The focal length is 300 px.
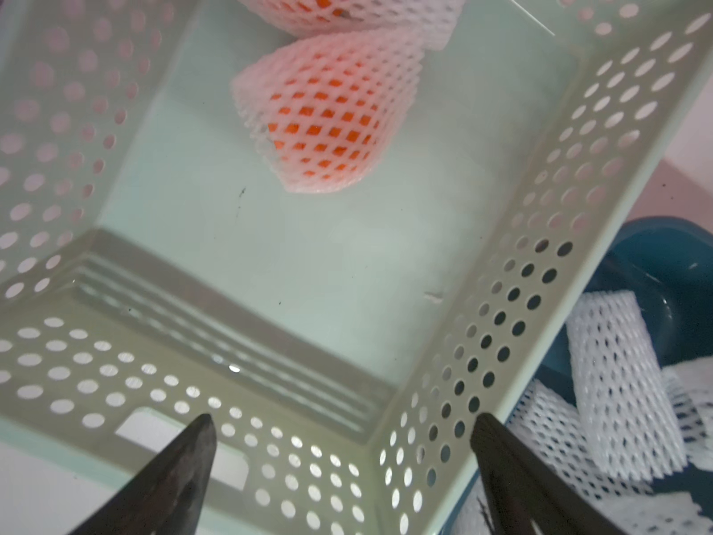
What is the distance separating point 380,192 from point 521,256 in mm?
94

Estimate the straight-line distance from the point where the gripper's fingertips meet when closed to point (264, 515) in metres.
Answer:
0.092

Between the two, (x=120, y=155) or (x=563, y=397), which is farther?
(x=563, y=397)

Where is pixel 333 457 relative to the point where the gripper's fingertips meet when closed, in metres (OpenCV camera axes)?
(-0.012, 0.073, 0.110)

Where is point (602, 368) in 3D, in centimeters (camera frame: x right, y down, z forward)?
(15.0, 5.8, 19.1)

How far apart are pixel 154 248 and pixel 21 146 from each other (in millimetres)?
80

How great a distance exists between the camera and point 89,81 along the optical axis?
134 millimetres

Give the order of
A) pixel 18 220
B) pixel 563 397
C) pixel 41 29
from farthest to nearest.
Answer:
pixel 563 397, pixel 18 220, pixel 41 29

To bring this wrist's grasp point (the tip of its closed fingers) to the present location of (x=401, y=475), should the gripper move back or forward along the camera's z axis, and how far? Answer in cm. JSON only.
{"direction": "forward", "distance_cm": 8.8}

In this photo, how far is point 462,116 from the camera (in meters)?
0.205

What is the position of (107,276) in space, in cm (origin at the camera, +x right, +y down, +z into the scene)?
(-16.4, 0.5, 18.9)

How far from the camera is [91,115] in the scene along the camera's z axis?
0.143 m

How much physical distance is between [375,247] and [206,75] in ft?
0.486

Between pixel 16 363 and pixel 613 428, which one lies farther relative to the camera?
pixel 613 428

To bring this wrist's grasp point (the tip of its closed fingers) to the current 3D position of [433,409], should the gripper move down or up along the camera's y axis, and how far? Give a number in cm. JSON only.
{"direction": "down", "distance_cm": 3.2}

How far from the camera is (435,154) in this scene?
206mm

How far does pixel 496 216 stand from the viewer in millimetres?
218

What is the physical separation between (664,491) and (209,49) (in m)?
0.373

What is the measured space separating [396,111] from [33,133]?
0.550 ft

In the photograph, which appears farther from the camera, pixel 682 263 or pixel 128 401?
pixel 682 263

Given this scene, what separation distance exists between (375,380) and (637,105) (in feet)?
0.697

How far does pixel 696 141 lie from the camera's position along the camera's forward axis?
23.5 centimetres

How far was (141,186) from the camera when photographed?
185mm

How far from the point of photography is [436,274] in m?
0.218

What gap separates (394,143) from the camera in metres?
0.202

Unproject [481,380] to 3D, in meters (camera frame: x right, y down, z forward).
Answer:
(0.067, 0.056, 0.164)

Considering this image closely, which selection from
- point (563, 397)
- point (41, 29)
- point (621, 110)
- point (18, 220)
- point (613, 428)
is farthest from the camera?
point (563, 397)
